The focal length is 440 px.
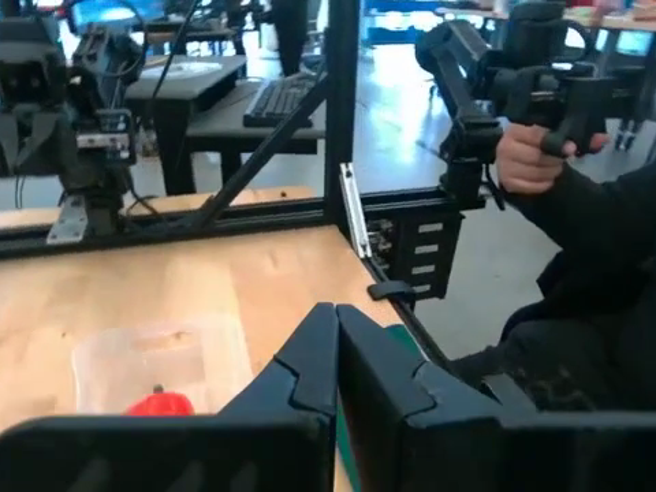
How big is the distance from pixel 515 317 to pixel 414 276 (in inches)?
9.54

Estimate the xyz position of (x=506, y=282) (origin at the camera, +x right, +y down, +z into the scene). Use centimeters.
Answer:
(83.6, 17.1, 214.3)

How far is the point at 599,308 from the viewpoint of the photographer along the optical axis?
2.659 ft

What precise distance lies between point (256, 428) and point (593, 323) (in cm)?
87.5

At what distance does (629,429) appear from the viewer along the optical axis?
1.46 inches

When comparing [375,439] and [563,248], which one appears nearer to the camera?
[375,439]

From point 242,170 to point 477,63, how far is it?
39.1cm

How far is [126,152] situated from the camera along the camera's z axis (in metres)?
0.445

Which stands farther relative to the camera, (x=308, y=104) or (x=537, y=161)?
(x=308, y=104)

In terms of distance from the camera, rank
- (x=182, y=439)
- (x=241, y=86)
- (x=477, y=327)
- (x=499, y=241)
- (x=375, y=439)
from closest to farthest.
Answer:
(x=182, y=439)
(x=375, y=439)
(x=241, y=86)
(x=477, y=327)
(x=499, y=241)

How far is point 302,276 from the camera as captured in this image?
1.979ft

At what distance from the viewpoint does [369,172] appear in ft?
10.235

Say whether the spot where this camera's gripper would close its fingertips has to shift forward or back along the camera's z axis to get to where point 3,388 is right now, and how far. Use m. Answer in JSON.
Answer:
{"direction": "forward", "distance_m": 0.297}

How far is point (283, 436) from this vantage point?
3.5cm

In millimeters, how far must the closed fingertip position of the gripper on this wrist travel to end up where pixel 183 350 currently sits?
403

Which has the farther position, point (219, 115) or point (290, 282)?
point (219, 115)

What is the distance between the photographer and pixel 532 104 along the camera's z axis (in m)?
0.532

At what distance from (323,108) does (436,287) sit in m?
0.404

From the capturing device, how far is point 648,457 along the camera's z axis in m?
0.038

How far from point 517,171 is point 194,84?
0.766 m

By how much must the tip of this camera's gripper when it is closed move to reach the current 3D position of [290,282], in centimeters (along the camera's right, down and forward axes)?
(-5.4, 2.8, 47.9)

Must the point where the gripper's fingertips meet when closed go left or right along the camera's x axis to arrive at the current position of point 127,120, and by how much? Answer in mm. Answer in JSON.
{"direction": "left", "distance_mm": 203}

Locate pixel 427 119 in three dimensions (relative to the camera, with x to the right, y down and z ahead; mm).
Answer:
(954, -1232, 4392)

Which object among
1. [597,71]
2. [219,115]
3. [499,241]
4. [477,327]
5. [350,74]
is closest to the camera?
[597,71]

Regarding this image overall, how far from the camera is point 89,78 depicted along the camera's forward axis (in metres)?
0.509

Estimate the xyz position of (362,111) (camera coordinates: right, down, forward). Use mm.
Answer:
(347, -1385, 4597)

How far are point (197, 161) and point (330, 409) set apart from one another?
1.069 meters
